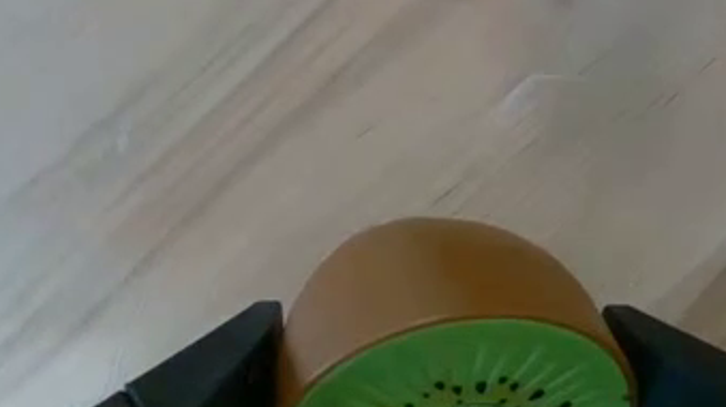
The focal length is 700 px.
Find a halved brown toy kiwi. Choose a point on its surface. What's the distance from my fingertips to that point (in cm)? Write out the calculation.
Where the fingertips would meet: pixel (441, 348), depth ≈ 11.0 cm
Halved brown toy kiwi: pixel (455, 390), depth ≈ 8.6 cm
Ahead = object depth − fingertip depth = 8.6 − 11.0 = -2.4 cm
Right of the fingertips ≈ 0.0 cm
Down from the fingertips ≈ 0.1 cm
Total distance = √(ahead² + right² + down²) = √((-2.4)² + 0.0² + 0.1²) = 2.4 cm
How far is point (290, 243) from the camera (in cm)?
12.0
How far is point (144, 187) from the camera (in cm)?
11.5
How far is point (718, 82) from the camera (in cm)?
12.4
